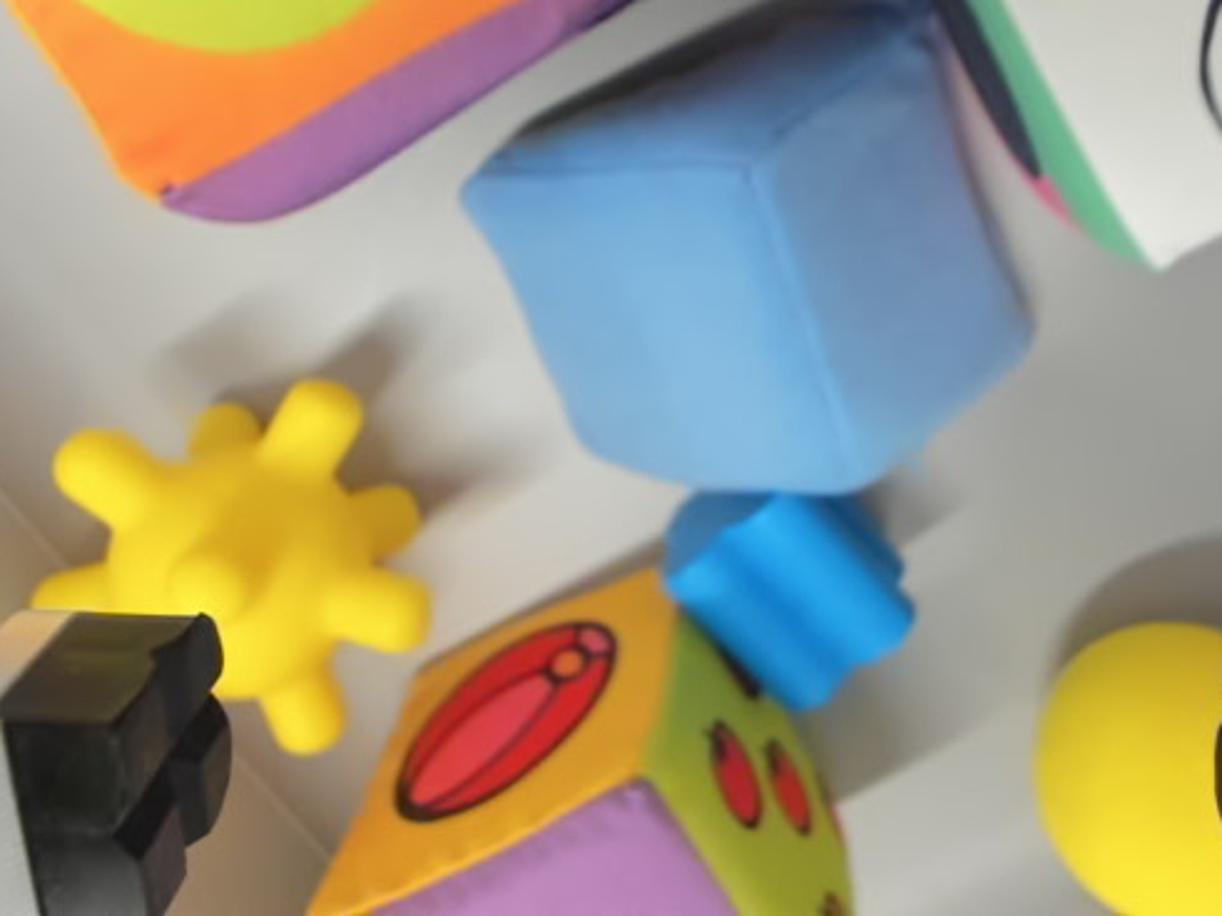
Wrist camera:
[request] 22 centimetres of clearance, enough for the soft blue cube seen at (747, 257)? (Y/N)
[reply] Y
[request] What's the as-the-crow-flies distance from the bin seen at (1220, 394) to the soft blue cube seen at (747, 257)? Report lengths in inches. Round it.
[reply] About 5 inches
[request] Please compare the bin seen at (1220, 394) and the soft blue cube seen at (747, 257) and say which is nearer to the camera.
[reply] The soft blue cube
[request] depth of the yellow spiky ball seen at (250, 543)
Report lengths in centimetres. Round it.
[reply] About 23 centimetres
